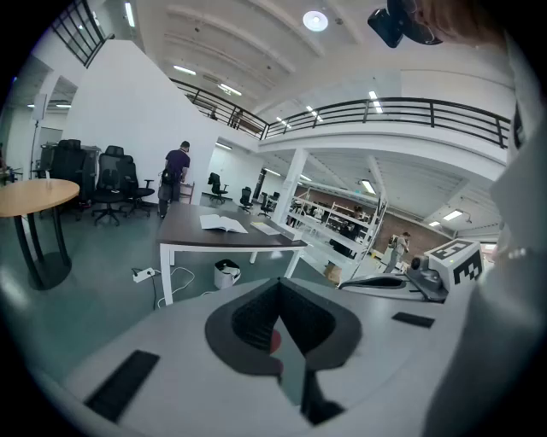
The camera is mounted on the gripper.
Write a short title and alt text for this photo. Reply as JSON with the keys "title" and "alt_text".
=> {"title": "Fisheye view of a bright workspace", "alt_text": "A wide fisheye view of a large indoor space with tables, office chairs, a railed upper level and a few people in the background."}
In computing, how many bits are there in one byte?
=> Eight bits
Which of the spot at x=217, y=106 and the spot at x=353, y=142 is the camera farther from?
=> The spot at x=217, y=106 sits farther back.
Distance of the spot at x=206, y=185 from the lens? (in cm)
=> Approximately 541 cm.
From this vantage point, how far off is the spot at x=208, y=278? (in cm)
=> Around 134 cm.
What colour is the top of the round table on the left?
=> The top of the round table is light brown, like wood.
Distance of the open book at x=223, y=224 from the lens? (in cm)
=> About 98 cm from the camera.
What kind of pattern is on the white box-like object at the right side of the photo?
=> Black square marker pattern
